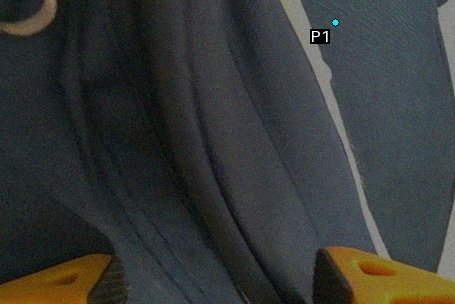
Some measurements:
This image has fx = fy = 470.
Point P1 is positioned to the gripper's right.
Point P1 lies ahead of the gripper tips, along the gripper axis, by 6cm.
